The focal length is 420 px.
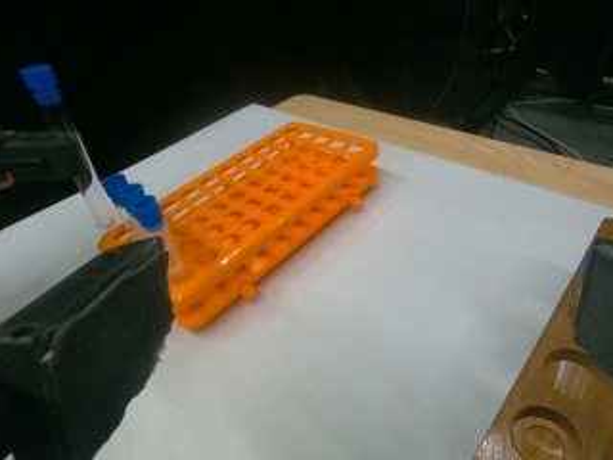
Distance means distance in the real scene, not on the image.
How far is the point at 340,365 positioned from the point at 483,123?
167.1 cm

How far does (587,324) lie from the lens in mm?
78

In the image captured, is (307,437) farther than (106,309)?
Yes

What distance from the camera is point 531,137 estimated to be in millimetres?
1591

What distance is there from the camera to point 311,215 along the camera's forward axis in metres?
0.374

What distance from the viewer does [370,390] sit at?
25.9 centimetres

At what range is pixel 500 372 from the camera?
0.822ft

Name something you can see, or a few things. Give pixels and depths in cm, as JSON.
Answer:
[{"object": "wooden rack", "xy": [585, 382], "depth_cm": 15.4}, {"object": "tabletop", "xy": [384, 288], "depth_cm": 32.1}]

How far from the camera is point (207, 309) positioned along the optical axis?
312mm

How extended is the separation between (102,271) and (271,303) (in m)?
0.263

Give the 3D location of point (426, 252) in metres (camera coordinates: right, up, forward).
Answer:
(0.100, -0.018, 0.342)

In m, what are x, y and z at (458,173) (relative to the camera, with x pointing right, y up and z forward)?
(0.156, 0.058, 0.418)

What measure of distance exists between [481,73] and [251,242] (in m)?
1.568

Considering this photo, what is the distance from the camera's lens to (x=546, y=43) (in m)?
1.762

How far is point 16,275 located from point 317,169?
1.033ft

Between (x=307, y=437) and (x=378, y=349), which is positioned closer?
(x=307, y=437)

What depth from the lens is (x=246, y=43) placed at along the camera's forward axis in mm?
1332

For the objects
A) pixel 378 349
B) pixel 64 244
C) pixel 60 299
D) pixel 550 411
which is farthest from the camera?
pixel 64 244
